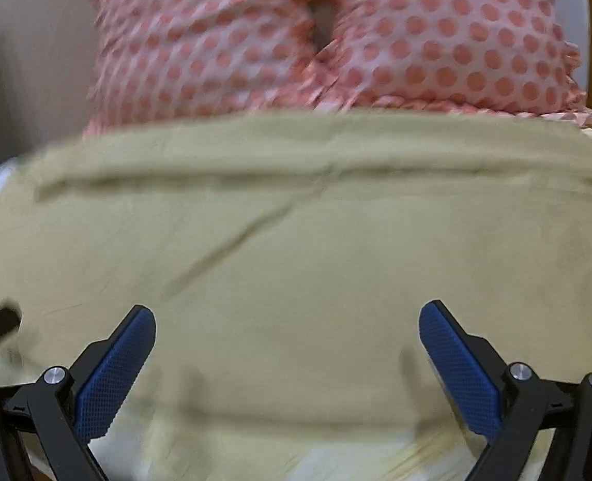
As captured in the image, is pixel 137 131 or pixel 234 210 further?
pixel 137 131

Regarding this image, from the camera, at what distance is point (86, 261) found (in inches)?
7.78

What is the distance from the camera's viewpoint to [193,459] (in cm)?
9.5

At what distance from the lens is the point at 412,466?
8.5 centimetres

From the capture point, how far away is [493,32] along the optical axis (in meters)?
0.297

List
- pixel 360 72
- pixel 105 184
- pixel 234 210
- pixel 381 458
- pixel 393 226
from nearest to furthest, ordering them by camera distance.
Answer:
pixel 381 458 → pixel 393 226 → pixel 234 210 → pixel 105 184 → pixel 360 72

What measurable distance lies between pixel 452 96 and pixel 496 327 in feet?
1.182

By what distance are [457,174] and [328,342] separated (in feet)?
0.588

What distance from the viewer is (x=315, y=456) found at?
0.094 meters

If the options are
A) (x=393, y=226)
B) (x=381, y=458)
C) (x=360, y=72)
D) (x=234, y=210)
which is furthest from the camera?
(x=360, y=72)

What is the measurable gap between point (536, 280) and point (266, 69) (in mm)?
433

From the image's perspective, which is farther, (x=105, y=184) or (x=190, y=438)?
(x=105, y=184)

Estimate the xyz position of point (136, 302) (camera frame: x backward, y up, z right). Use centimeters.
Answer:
(-16.4, -3.6, -9.0)

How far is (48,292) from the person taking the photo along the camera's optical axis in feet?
0.567

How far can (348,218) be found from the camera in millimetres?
205

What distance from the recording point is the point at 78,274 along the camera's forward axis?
187 mm

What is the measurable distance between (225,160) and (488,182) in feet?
0.736

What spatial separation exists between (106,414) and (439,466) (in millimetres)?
106

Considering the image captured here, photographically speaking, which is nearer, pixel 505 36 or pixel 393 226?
pixel 393 226

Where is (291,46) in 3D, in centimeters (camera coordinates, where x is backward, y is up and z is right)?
(-42.1, 29.2, -0.6)

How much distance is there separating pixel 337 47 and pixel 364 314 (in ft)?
1.440

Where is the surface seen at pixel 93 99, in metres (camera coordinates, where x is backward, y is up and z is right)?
(-0.533, 0.292, -0.433)

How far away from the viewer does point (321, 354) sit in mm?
130
